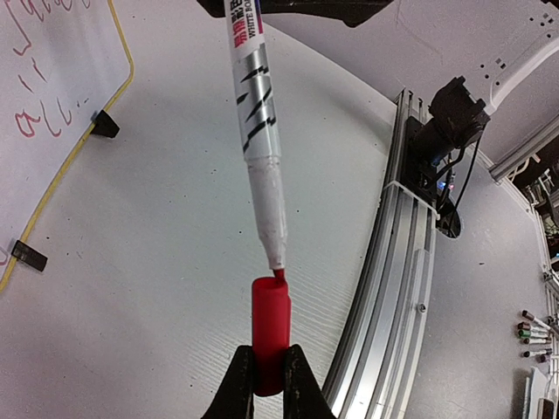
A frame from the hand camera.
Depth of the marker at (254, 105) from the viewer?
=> 72 millimetres
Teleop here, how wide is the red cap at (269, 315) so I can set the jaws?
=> 11 millimetres
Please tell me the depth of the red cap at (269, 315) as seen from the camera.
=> 81 millimetres
